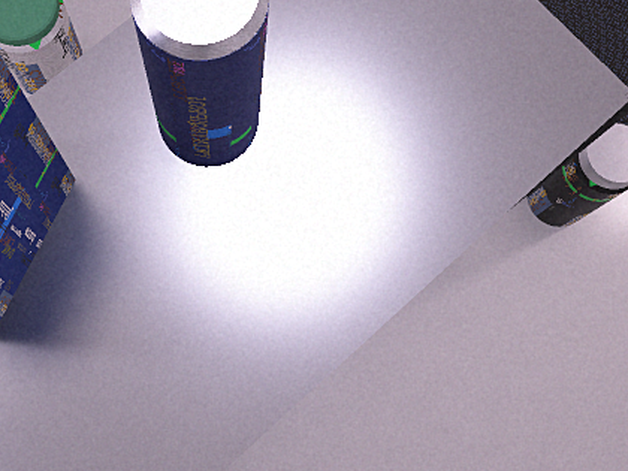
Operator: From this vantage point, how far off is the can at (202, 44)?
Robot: 30.6 cm
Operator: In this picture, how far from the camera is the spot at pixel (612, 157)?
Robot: 73.6 cm
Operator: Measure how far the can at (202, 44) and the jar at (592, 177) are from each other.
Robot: 51.5 cm
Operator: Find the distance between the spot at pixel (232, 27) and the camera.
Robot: 30.9 cm
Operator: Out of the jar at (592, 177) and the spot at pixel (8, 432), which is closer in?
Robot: The spot at pixel (8, 432)
